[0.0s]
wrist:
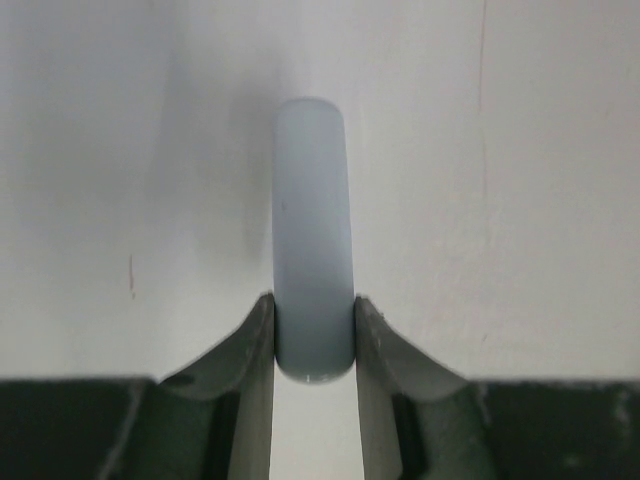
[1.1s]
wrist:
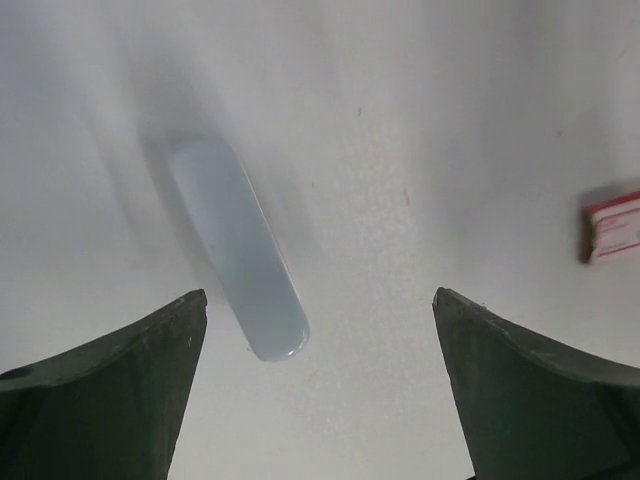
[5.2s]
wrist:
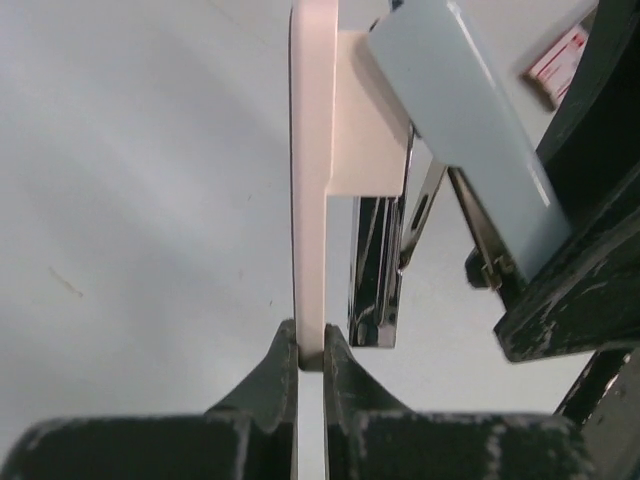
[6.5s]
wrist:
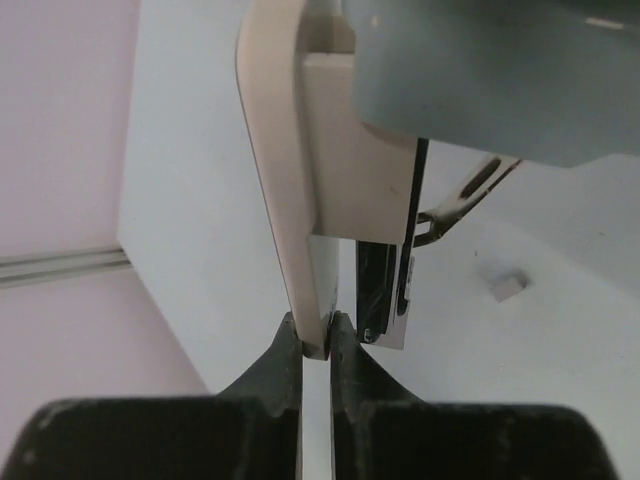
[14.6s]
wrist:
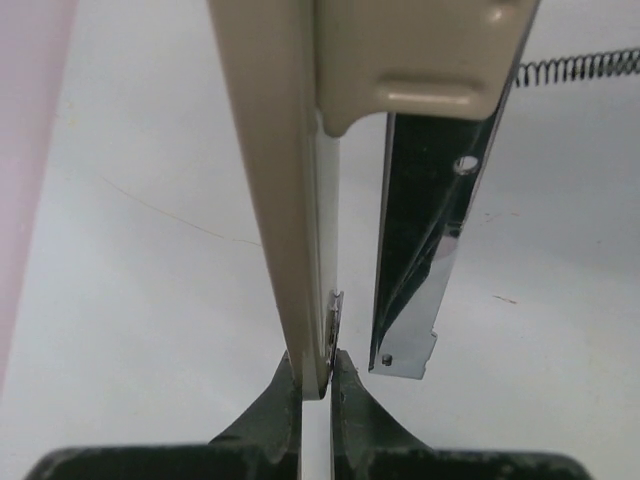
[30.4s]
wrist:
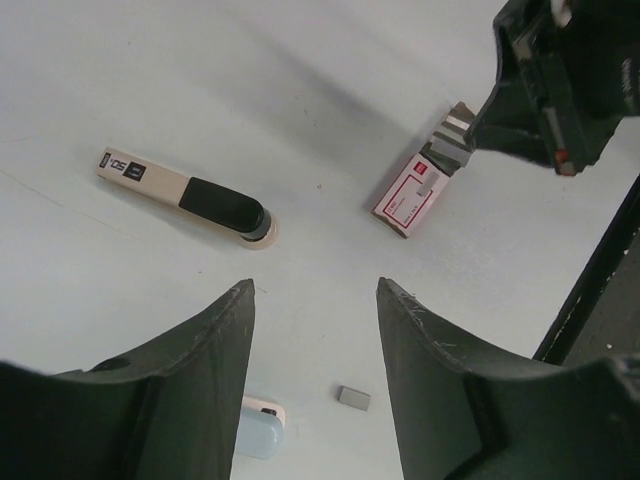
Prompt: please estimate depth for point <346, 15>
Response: approximately 0.370m

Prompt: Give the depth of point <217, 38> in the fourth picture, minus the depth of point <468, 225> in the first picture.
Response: 0.106m

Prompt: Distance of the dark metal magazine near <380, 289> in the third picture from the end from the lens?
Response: approximately 0.108m

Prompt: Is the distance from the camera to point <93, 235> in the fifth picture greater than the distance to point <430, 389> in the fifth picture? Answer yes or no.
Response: yes

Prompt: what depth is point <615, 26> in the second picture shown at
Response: approximately 0.214m

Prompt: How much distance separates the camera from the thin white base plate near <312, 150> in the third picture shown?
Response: approximately 0.083m

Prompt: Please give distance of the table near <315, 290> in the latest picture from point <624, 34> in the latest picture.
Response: approximately 0.260m

